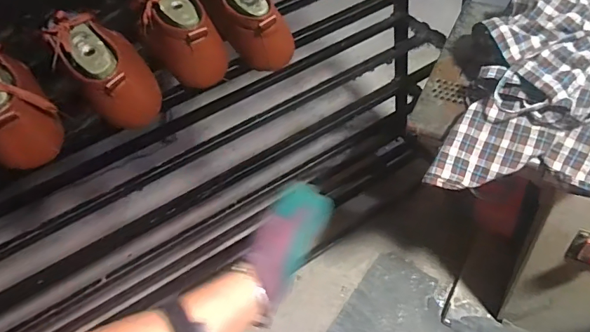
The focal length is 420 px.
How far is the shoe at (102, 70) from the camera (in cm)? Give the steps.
Edges: (58, 11), (151, 125)
Physical size parallel to the image plane ~ 19.5 cm
Apparent size = sqrt((151 - 58)**2 + (125 - 11)**2) = 147 px
Depth = focal length * physical size / apparent size = 420 * 19.5 / 147 = 55.7 cm
